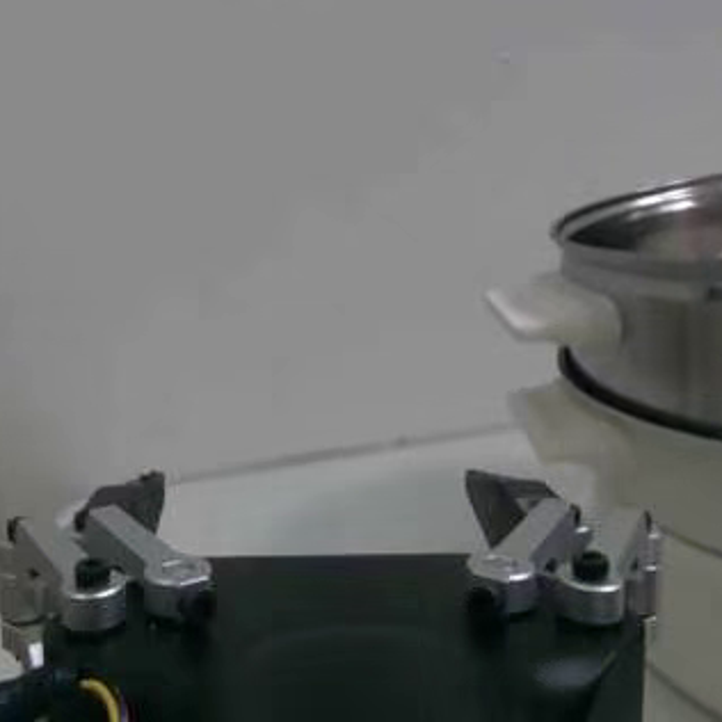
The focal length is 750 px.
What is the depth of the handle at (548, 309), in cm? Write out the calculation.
Actual size ≈ 5.7 cm
Edges: (492, 309), (615, 309)
Size in pixels = 615 - 492 = 123 px
Depth = focal length * actual size / size in pixels = 750 * 5.7 / 123 = 34.8 cm
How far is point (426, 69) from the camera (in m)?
0.623
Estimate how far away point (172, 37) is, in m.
0.617
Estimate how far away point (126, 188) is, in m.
0.645
